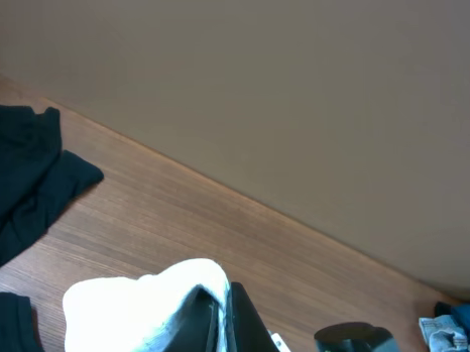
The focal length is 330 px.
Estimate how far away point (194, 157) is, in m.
0.664
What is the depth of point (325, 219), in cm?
69.8
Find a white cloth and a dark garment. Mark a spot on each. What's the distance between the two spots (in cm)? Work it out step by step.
White cloth: pixel (443, 333), depth ≈ 63.2 cm
Dark garment: pixel (13, 183), depth ≈ 49.3 cm
Gap across the image ≈ 80.2 cm
Depth gap = 63.2 - 49.3 = 13.9 cm
Total distance = √(gap across the image² + depth gap²) = √(80.2² + 13.9²) = 81.4 cm
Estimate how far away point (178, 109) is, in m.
0.591
